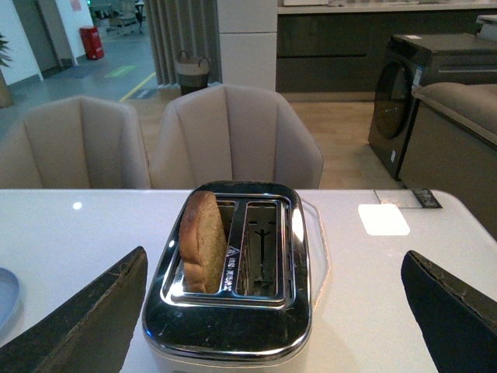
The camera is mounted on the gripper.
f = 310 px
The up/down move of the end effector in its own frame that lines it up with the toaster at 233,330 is 15.6 centimetres down.
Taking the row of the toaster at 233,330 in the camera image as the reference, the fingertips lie above it.
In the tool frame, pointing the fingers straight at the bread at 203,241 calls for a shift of 5.3 centimetres left and 12.9 centimetres down.
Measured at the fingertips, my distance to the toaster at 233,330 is 17.9 centimetres.
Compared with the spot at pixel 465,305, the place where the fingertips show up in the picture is higher.
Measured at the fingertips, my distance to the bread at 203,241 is 21.7 centimetres.
